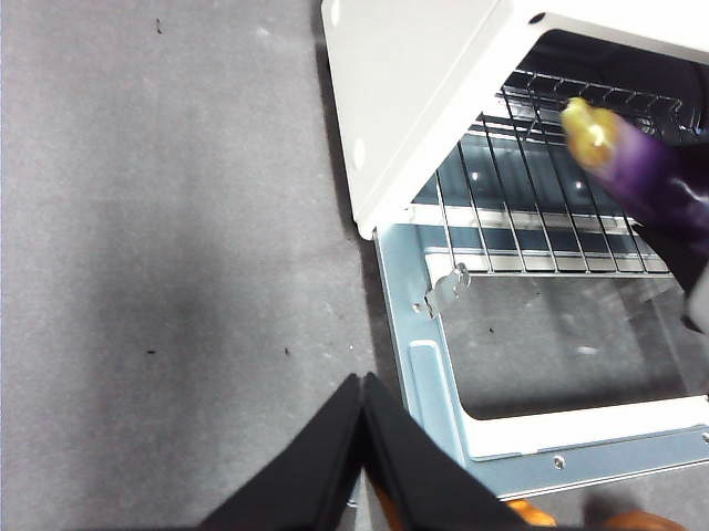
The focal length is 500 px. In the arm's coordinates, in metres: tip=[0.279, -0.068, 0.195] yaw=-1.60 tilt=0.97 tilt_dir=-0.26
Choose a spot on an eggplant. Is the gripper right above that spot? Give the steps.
Eggplant: at (656, 179)
Spot straight below the gripper: (261, 495)
Gap right in the picture ≈ 0.171 m
Gap up in the picture ≈ 0.141 m
Picture right, in the arm's axes = (cos(yaw), sin(yaw)) = (cos(-1.60), sin(-1.60)) = (-0.029, -1.000)
Picture up, in the arm's axes = (-sin(yaw), cos(yaw)) = (1.000, -0.029)
Move = gap right × picture right + gap up × picture up = 0.171 × (-0.029, -1.000) + 0.141 × (1.000, -0.029) = (0.136, -0.175) m
Goal = tip + move = (0.279, -0.068) + (0.136, -0.175) = (0.415, -0.243) m
Distance to move = √(0.136² + (-0.175)²) = 0.222 m
Lined up (within 0.02 m)? 0.222 ≥ 0.02, so no
